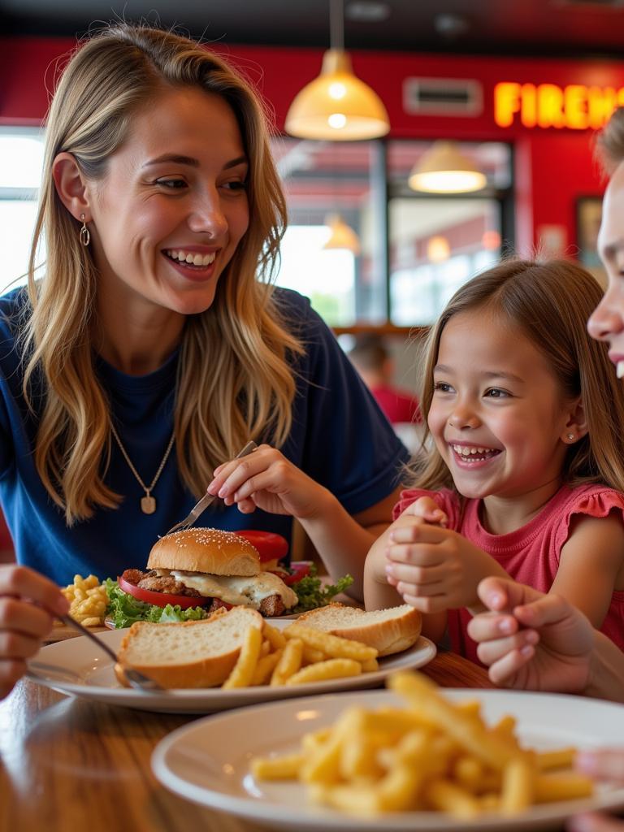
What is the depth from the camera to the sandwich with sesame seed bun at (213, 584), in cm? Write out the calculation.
Edge pixels: (108, 605), (295, 592)
Real span parallel to the image plane ≈ 32.6 cm
Apparent span = √((295 − 108)² + (605 − 592)²) = 187 px
Focal length ≈ 1030 px
Depth = focal length × real span ÷ apparent span = 1030 × 32.6 ÷ 187 = 179.6 cm
